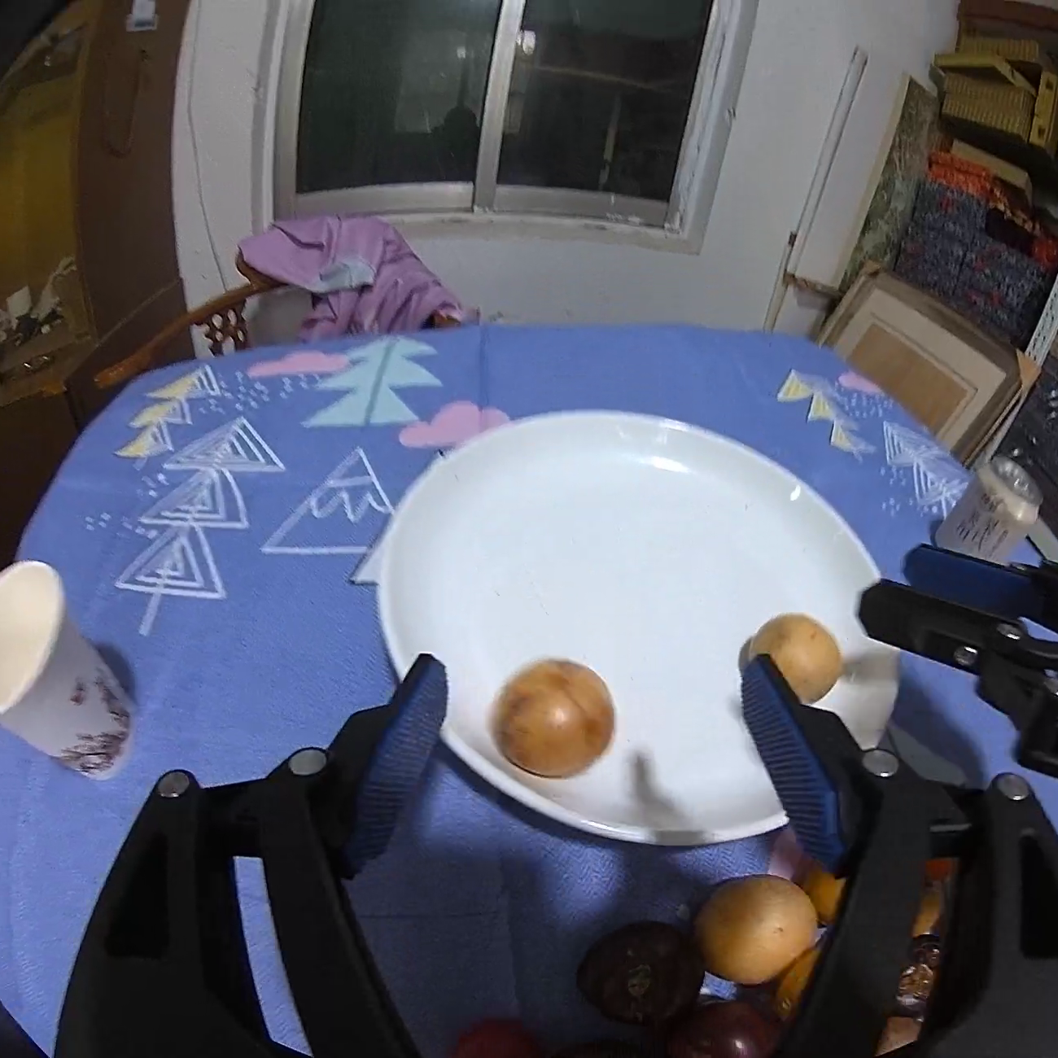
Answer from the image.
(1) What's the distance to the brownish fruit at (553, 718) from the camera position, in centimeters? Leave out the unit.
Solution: 15.8
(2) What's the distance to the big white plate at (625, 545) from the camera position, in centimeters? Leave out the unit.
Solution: 27.6
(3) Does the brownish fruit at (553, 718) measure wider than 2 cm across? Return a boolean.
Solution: True
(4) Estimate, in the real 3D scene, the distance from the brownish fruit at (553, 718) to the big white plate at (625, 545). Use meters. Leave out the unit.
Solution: 0.133
